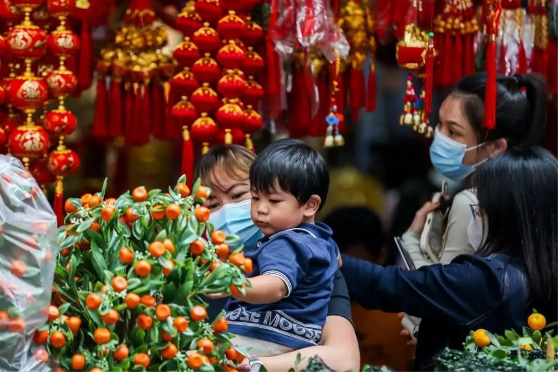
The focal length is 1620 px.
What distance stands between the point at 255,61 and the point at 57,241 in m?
2.03

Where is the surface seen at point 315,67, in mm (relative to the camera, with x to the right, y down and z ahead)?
(113, -370, 5056)

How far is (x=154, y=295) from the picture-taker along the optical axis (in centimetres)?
261

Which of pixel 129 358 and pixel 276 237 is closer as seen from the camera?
pixel 129 358

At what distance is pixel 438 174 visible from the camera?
588 centimetres

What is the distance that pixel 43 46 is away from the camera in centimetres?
410

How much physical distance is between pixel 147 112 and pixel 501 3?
118 centimetres

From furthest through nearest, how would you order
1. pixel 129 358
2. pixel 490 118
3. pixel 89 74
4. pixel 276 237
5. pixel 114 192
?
pixel 114 192, pixel 89 74, pixel 490 118, pixel 276 237, pixel 129 358

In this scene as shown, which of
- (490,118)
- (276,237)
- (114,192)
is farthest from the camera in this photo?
(114,192)

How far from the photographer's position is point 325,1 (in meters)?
4.64

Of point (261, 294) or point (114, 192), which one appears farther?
point (114, 192)

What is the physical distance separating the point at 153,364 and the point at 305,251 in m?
0.66

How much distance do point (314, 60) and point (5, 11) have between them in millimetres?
1217

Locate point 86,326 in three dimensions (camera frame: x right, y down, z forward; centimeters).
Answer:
(-31, 23, 264)

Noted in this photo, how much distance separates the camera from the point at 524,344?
10.2ft

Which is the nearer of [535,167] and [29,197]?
[29,197]

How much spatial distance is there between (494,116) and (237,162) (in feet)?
2.14

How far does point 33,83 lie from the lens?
404 centimetres

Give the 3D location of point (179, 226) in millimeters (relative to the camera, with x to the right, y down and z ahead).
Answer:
(-165, 67, 2677)

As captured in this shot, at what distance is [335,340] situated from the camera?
3381 millimetres

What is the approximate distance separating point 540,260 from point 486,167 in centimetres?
28

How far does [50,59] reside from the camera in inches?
172

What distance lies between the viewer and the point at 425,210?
4944 millimetres
